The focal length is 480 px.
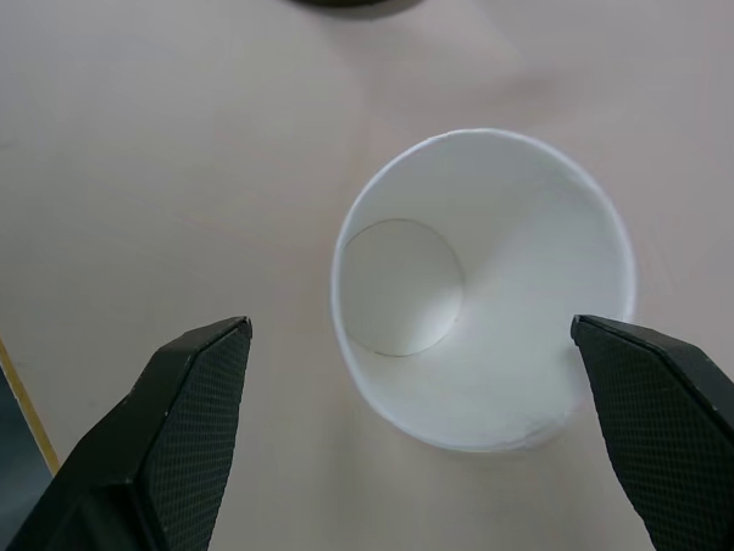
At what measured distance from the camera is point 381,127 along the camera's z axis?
0.632 feet

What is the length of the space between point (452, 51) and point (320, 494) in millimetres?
182

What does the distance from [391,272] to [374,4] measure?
0.11 m

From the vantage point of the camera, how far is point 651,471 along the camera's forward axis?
0.248 feet

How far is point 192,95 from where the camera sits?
179 millimetres

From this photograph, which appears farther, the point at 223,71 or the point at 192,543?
the point at 223,71

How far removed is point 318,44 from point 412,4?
0.04 meters

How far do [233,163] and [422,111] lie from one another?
78 mm

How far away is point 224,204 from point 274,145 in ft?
0.10

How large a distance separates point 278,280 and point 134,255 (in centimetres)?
5.2

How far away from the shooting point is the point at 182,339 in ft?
0.28

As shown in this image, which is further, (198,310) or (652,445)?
(198,310)

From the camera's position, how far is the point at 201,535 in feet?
0.24

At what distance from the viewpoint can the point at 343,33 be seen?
19.1 centimetres

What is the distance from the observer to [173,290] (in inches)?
6.90

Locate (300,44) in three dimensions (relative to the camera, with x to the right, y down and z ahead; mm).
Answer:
(-26, -90, 188)

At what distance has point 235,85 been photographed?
183 millimetres

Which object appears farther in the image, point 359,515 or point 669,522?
point 359,515

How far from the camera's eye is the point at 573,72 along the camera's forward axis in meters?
0.21

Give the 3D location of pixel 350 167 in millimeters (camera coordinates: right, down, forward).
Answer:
(-7, -42, 190)

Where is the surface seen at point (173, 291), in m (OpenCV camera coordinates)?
(-0.071, 0.006, 0.175)
